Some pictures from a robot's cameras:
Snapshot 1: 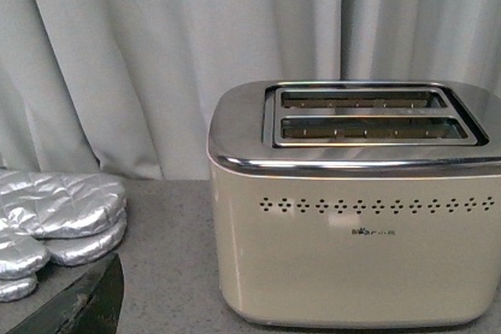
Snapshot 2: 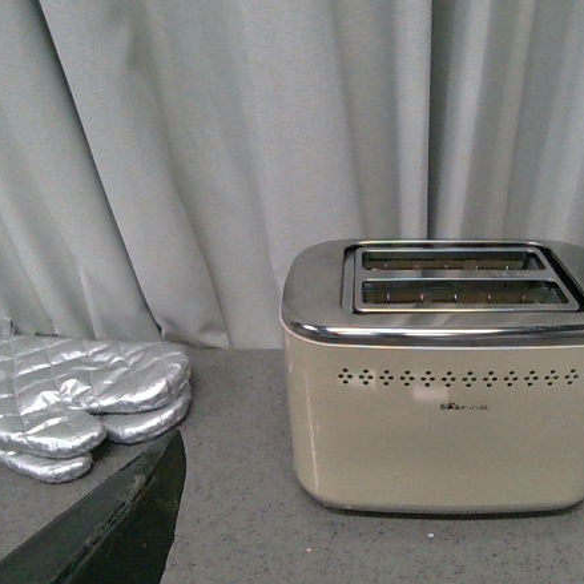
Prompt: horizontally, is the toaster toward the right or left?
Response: right

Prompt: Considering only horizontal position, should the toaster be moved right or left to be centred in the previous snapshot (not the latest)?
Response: left

